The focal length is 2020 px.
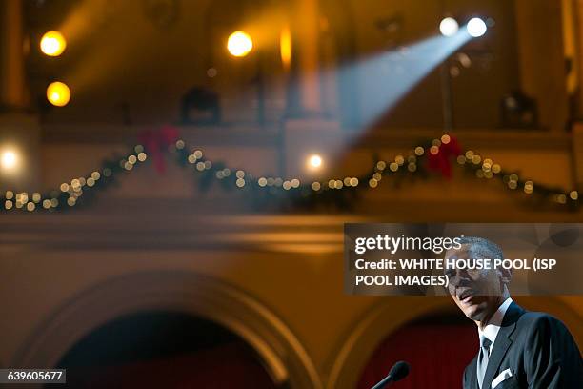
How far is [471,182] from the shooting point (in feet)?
56.6

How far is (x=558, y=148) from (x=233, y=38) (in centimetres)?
305

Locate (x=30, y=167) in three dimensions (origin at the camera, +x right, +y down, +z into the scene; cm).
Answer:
(-213, -22, 1650)

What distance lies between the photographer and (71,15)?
2102cm

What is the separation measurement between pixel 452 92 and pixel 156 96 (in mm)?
3237

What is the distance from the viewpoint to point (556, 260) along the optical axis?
14.6m

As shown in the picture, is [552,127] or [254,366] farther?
[552,127]

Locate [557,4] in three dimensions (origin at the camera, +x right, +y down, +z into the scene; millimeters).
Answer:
(2682, -1914, 20344)

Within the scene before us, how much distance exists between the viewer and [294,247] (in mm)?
16219

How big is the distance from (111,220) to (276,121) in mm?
4860

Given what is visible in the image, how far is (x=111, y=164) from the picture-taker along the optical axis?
1642 centimetres

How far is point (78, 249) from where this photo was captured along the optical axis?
1590 centimetres

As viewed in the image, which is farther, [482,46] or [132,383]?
[482,46]

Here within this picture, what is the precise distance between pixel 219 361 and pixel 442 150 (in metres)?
2.62

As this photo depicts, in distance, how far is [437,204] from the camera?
673 inches

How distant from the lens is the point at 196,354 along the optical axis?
54.7 feet

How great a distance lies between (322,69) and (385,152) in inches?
141

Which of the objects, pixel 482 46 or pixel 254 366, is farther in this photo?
pixel 482 46

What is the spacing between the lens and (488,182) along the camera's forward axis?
1727 centimetres

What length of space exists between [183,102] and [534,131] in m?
3.13

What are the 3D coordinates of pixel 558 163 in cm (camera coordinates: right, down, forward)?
(232, -27, 1756)
